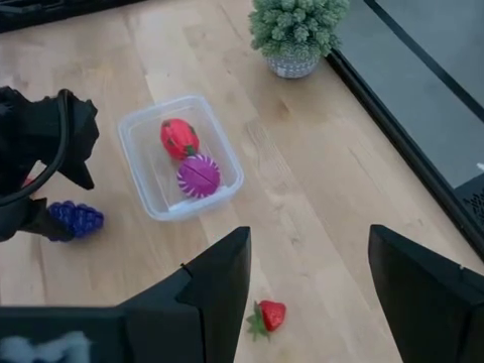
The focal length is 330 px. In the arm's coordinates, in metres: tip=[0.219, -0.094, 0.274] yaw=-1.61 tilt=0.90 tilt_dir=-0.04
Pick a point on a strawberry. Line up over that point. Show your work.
Strawberry: pixel (266, 321)
Going straight down, the gripper lands at: (284, 337)
Error right in the picture: about -0.020 m
Error up in the picture: about 0.014 m
Picture right, in the arm's axes = (cos(yaw), sin(yaw)) = (cos(-1.61), sin(-1.61)) = (-0.039, -0.999)
Picture up, in the arm's axes = (-sin(yaw), cos(yaw)) = (0.999, -0.039)
Move = error right * picture right + error up * picture up = -0.020 * (-0.039, -0.999) + 0.014 * (0.999, -0.039) = (0.015, 0.019) m
Target = tip + move = (0.219, -0.094) + (0.015, 0.019) = (0.234, -0.075) m
Distance to move = sqrt(0.015^2 + 0.019^2) = 0.024 m
Lined up before moving (within 0.02 m)? 0.024 >= 0.02, so no
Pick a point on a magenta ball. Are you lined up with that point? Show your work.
Magenta ball: pixel (199, 171)
Going straight down, the gripper lands at: (284, 337)
Error right in the picture: about -0.106 m
Error up in the picture: about 0.179 m
Picture right, in the arm's axes = (cos(yaw), sin(yaw)) = (cos(-1.61), sin(-1.61)) = (-0.039, -0.999)
Picture up, in the arm's axes = (-sin(yaw), cos(yaw)) = (0.999, -0.039)
Move = error right * picture right + error up * picture up = -0.106 * (-0.039, -0.999) + 0.179 * (0.999, -0.039) = (0.183, 0.099) m
Target = tip + move = (0.219, -0.094) + (0.183, 0.099) = (0.402, 0.005) m
Distance to move = sqrt(0.183^2 + 0.099^2) = 0.208 m
Lined up (within 0.02 m)? 0.208 >= 0.02, so no
